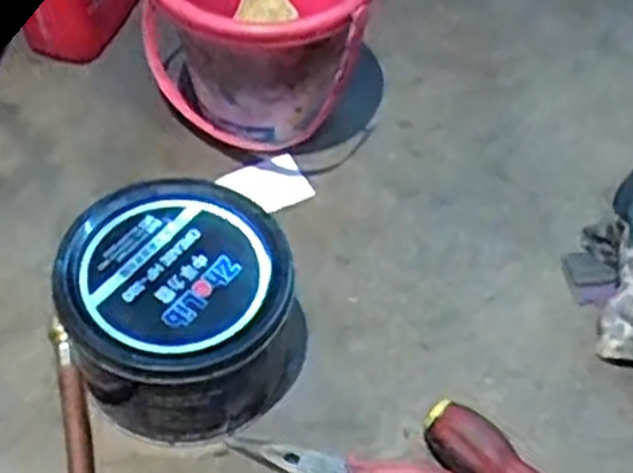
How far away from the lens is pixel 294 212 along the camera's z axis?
25.66 inches

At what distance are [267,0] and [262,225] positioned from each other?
22.6cm

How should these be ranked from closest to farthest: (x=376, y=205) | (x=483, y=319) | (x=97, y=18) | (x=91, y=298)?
(x=91, y=298)
(x=483, y=319)
(x=376, y=205)
(x=97, y=18)

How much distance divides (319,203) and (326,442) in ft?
0.622

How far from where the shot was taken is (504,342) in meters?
0.573

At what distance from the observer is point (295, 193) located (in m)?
0.656

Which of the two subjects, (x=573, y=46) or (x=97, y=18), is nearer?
(x=97, y=18)

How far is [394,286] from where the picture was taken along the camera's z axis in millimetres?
601

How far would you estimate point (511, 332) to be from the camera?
57.7 centimetres

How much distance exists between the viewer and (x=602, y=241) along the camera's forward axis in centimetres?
61.1

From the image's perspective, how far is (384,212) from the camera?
64.5 centimetres

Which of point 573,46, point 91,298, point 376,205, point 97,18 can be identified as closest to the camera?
point 91,298

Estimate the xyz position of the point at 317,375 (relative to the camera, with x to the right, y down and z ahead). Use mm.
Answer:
(1, 87, 558)

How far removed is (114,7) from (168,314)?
0.327m

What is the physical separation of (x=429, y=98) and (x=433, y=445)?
12.36 inches

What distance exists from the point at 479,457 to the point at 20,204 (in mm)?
364

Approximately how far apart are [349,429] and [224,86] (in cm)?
25.3

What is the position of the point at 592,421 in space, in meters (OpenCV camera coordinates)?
(0.168, 0.113, 0.540)

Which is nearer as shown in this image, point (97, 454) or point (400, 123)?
point (97, 454)

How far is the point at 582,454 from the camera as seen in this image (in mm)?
526

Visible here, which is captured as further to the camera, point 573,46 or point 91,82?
point 573,46

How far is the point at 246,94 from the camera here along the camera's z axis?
627 mm

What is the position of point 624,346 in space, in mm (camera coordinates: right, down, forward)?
(194, 69, 558)
